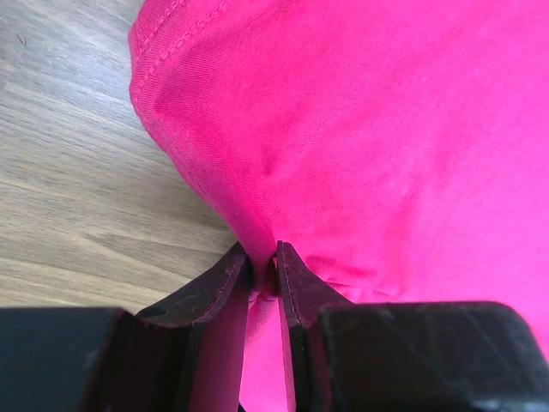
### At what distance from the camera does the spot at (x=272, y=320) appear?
18.4 centimeters

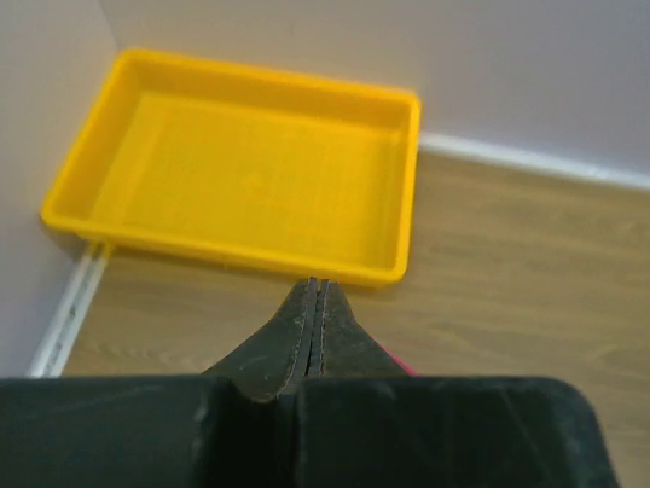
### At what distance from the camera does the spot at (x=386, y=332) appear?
50.4 centimeters

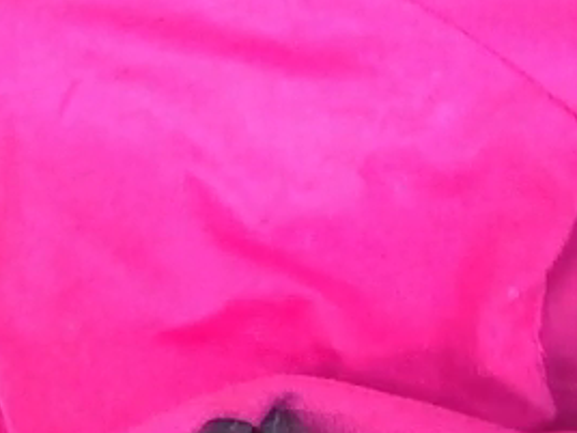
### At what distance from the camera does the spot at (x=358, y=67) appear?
21.8 centimeters

